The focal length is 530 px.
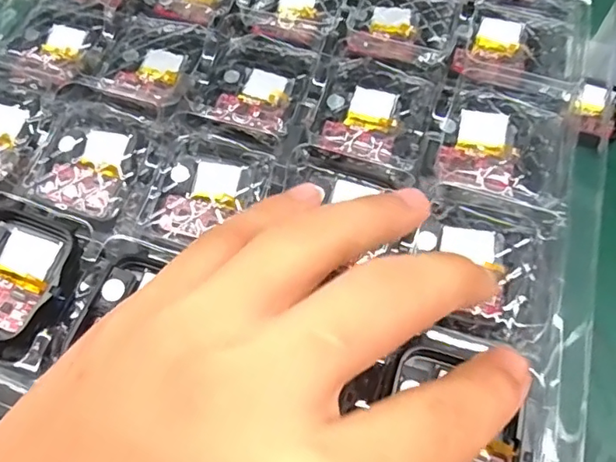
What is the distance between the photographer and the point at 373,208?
151 mm

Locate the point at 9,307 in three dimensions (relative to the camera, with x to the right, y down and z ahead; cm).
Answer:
(-9.9, 2.5, 16.5)

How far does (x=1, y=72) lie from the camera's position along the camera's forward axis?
0.721ft

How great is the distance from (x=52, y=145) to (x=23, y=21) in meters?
0.077

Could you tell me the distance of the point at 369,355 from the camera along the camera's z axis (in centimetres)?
12.1

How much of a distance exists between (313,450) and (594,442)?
0.690ft

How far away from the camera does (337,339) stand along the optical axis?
11.3 cm

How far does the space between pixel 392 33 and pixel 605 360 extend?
0.187m

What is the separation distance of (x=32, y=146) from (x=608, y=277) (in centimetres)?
28.5

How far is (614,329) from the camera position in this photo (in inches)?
11.00

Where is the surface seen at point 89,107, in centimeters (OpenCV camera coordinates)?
(-9.4, -5.3, 21.4)

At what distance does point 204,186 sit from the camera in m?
0.210

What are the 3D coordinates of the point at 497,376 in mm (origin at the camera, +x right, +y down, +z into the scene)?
(47, 37, 142)

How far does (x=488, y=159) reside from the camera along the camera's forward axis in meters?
0.221

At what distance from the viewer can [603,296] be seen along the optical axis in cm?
28.4

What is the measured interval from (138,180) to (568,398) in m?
0.218

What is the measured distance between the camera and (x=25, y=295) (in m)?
0.167
